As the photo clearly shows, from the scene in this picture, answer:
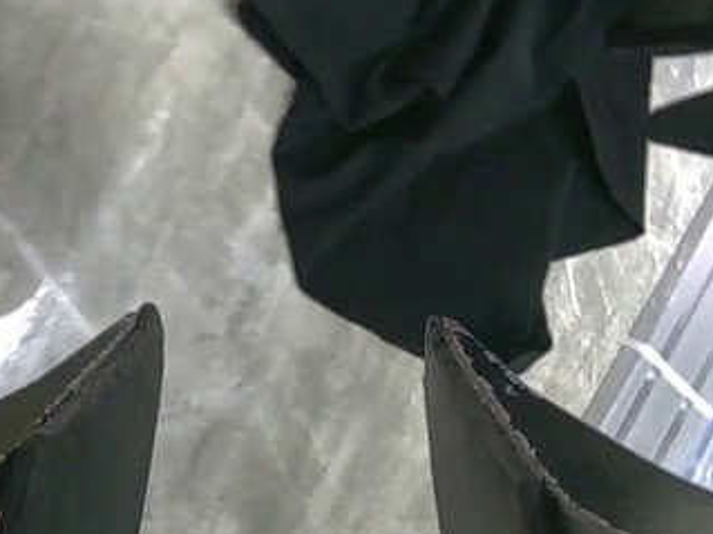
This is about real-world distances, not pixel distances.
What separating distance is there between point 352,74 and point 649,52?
0.259 ft

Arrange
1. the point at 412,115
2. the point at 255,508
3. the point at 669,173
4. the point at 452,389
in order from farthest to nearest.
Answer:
the point at 669,173 > the point at 255,508 > the point at 412,115 > the point at 452,389

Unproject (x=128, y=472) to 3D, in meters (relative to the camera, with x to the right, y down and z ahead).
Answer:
(-0.033, 0.029, 0.125)

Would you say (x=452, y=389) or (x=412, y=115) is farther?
(x=412, y=115)

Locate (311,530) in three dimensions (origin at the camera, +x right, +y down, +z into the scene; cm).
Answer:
(-1.4, 8.4, 28.3)

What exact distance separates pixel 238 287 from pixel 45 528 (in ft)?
0.540

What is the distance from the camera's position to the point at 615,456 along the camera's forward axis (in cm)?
9.0

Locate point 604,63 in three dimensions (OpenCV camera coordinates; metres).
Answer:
(0.087, -0.072, 0.307)

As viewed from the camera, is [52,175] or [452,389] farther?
[52,175]

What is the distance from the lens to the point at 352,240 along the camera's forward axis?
0.264 metres

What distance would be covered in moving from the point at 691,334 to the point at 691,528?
0.332 metres

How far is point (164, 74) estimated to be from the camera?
0.754ft

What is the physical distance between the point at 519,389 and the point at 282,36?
0.145 m

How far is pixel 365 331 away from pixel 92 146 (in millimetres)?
106

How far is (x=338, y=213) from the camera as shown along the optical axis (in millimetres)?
248

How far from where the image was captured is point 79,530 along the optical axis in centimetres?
10.1

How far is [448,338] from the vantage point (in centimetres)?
13.5

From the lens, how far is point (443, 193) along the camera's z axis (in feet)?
0.911

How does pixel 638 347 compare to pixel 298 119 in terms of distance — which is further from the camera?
pixel 638 347

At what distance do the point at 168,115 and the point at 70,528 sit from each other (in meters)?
0.152

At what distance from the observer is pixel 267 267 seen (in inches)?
10.12

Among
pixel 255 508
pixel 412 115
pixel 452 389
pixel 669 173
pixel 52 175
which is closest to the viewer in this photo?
pixel 452 389

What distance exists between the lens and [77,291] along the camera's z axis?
227 millimetres
